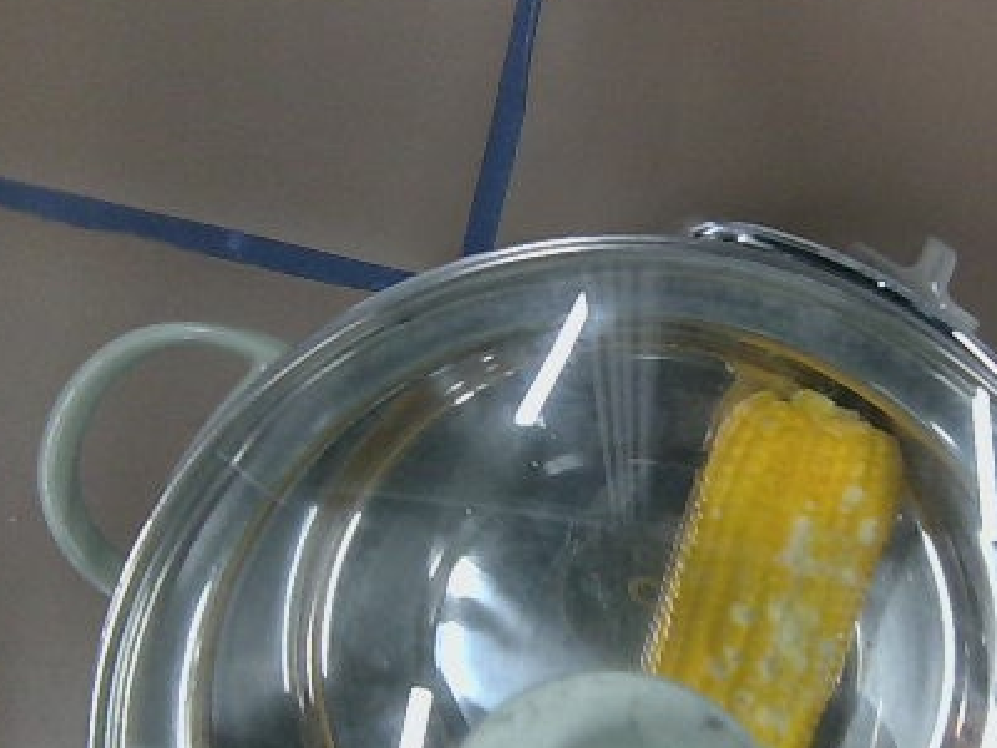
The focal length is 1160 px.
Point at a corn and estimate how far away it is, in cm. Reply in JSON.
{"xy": [796, 499], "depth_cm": 29.0}
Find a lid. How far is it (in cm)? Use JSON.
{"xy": [407, 592], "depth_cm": 33.9}
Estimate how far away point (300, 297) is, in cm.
38.4
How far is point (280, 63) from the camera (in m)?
0.375
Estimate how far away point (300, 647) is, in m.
0.307
